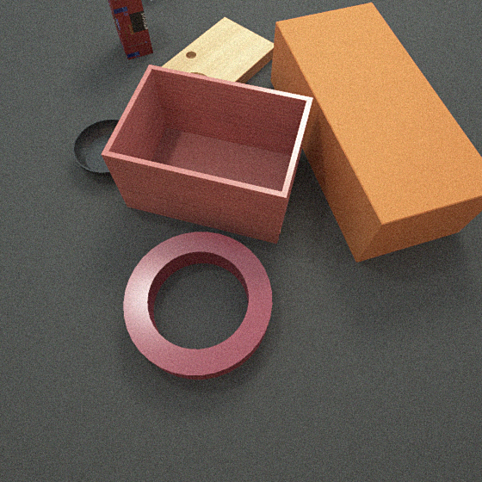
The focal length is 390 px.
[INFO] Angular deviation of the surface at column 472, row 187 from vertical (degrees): 90
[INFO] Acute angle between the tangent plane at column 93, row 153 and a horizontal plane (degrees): 0
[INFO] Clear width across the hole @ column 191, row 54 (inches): 0.4
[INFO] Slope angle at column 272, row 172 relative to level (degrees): 0
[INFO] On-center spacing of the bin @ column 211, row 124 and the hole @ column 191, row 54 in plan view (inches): 6.1
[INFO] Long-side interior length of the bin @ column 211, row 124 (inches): 5.2
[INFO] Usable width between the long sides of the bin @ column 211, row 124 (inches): 3.5
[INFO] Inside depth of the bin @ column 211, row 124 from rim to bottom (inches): 2.8
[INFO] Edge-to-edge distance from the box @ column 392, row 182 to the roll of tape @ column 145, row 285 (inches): 3.1
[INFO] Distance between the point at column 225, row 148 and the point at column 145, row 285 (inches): 6.3
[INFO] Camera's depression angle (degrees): 64
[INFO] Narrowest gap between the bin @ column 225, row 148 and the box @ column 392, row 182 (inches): 0.2
